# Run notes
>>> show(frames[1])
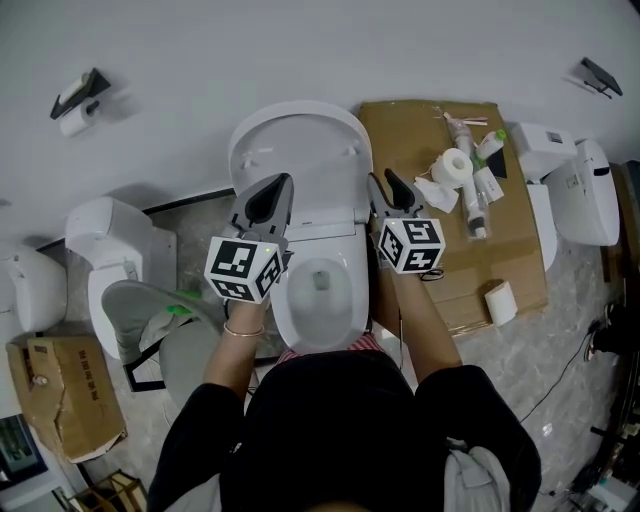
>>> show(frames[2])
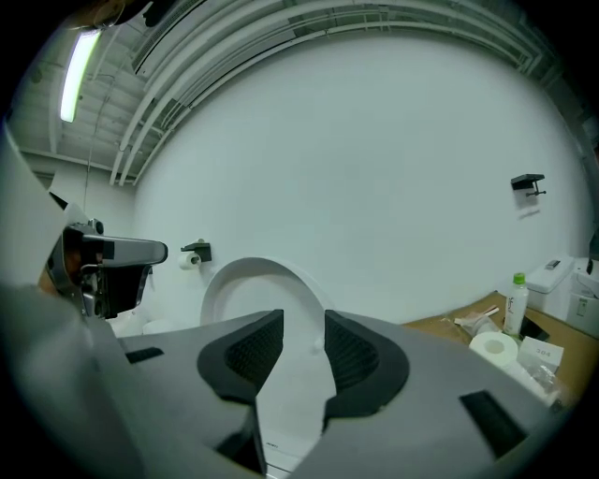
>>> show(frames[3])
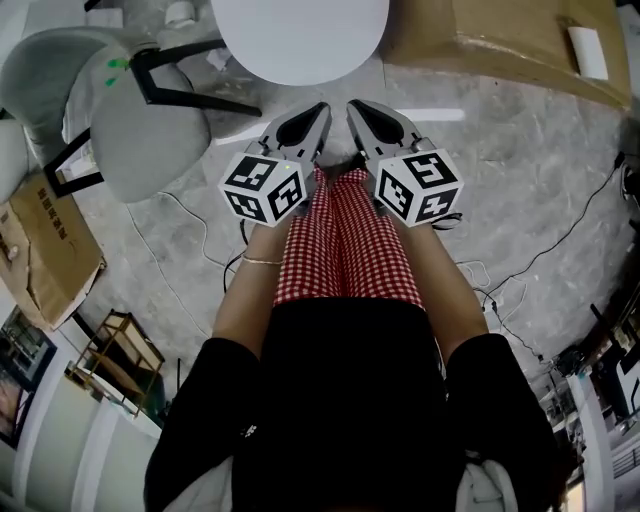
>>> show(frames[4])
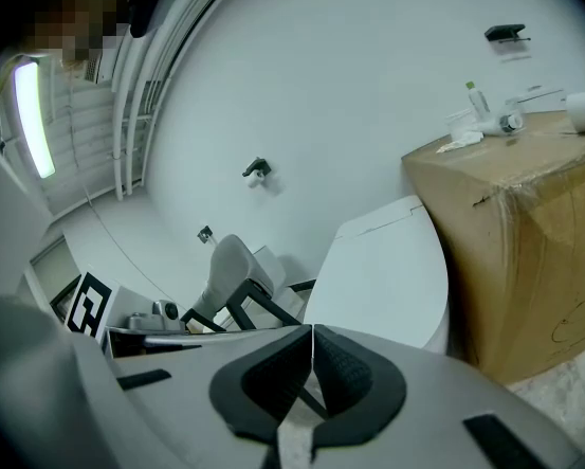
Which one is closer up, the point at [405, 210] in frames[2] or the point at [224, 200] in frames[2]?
the point at [405, 210] in frames[2]

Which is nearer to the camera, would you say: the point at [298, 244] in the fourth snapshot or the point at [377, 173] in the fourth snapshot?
the point at [377, 173] in the fourth snapshot

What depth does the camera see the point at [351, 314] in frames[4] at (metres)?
~0.299 m

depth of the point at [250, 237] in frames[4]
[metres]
~1.482 m

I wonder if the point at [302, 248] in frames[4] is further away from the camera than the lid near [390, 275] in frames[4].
yep

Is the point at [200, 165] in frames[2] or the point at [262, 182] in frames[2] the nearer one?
the point at [262, 182] in frames[2]

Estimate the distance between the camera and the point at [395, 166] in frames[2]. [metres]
~0.411 m

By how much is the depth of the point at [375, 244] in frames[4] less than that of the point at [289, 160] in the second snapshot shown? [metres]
0.071 m

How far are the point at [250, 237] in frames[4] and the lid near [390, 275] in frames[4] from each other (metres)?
~1.321 m

